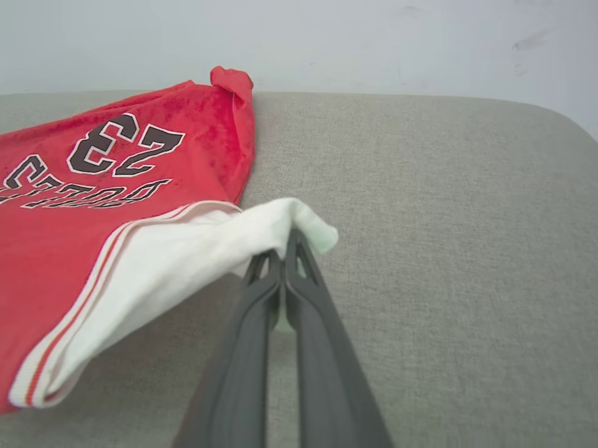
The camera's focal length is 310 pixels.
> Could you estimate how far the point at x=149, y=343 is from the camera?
Maybe 18.5 centimeters.
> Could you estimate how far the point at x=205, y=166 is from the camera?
Maybe 27.7 centimeters.
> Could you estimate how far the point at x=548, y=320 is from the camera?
Maybe 19.3 centimeters.
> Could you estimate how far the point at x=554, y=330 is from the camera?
Maybe 18.8 centimeters.
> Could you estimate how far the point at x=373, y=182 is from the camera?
Maybe 27.7 centimeters.
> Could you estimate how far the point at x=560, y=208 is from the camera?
Maybe 25.9 centimeters.
